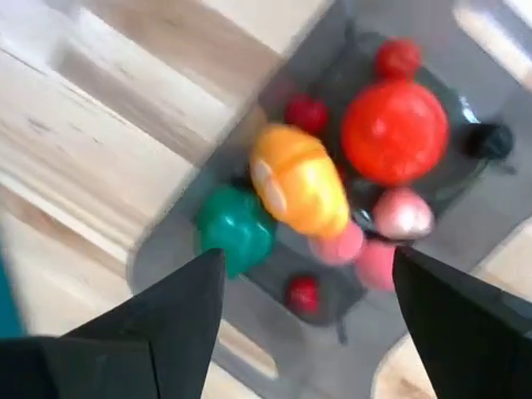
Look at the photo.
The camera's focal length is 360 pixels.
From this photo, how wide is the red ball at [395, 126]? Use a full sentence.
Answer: The red ball at [395, 126] has a width of 5.4 centimeters.
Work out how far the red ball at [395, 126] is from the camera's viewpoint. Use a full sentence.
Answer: The photo places the red ball at [395, 126] at a depth of 18.1 centimeters.
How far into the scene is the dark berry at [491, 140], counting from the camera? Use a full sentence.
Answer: The depth at the dark berry at [491, 140] is 20.3 centimeters.
